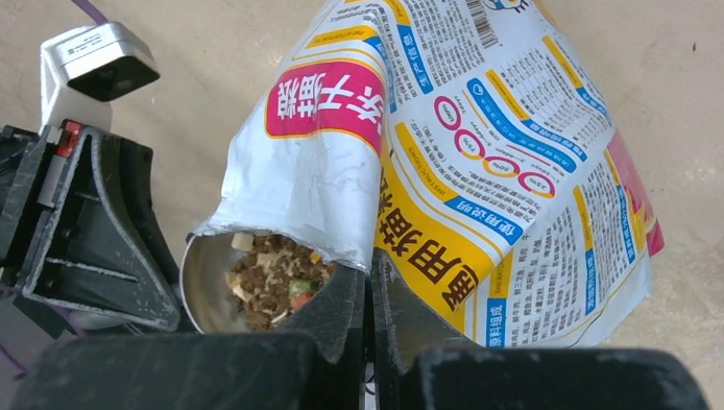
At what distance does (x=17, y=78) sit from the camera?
1.634 feet

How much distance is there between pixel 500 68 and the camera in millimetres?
232

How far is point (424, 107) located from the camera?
19.1 cm

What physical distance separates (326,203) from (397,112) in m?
0.058

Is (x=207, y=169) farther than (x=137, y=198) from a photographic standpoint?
Yes

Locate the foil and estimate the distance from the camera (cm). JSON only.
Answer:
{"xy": [353, 220], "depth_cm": 13.4}

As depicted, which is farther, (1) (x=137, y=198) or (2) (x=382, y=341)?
(1) (x=137, y=198)

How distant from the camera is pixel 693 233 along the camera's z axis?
37.8 cm

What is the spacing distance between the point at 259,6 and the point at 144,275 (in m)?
0.299

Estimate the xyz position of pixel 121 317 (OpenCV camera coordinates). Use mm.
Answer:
(-137, 64, 260)

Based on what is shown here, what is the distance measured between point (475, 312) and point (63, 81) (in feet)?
0.824

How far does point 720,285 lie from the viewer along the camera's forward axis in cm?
37.5

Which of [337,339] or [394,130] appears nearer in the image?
[337,339]

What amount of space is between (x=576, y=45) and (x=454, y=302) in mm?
325

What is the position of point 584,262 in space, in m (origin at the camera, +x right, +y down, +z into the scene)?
(0.111, 0.029, 0.223)

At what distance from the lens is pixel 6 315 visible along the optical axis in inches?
19.60

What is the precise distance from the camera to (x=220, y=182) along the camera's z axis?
17.95 inches

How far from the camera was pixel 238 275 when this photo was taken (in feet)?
0.900
